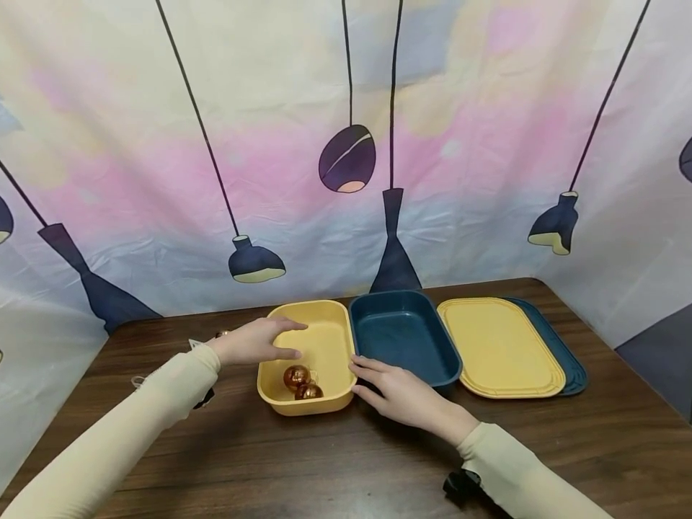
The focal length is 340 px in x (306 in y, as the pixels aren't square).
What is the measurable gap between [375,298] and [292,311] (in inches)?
6.99

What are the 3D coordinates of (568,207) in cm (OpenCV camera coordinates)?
(40.7, -10.6, 64.6)

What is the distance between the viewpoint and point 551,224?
691mm

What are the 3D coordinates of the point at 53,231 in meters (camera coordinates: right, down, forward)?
(-0.498, -0.054, 0.549)

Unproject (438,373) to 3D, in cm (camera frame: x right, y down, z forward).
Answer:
(15.9, 21.8, 59.6)

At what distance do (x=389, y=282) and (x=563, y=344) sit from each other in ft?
1.130

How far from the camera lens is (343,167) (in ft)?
1.897

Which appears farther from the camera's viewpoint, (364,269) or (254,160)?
(364,269)

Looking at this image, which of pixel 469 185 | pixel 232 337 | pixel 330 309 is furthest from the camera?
pixel 330 309

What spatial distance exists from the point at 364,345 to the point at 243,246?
1.057 ft

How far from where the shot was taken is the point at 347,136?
534mm

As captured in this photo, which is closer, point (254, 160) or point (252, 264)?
point (254, 160)

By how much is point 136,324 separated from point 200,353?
48.0 centimetres

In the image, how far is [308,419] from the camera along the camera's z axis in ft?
1.803

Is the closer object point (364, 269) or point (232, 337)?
point (232, 337)

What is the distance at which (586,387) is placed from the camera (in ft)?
1.836

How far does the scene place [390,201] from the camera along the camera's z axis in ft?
2.108

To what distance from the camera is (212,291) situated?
2.407ft

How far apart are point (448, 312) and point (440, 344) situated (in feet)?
0.299

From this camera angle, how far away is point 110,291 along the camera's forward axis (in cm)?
67.6

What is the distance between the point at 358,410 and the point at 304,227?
0.365 m

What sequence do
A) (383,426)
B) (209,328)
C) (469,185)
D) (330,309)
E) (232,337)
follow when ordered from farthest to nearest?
1. (209,328)
2. (330,309)
3. (469,185)
4. (383,426)
5. (232,337)

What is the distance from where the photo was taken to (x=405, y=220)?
67.8 centimetres
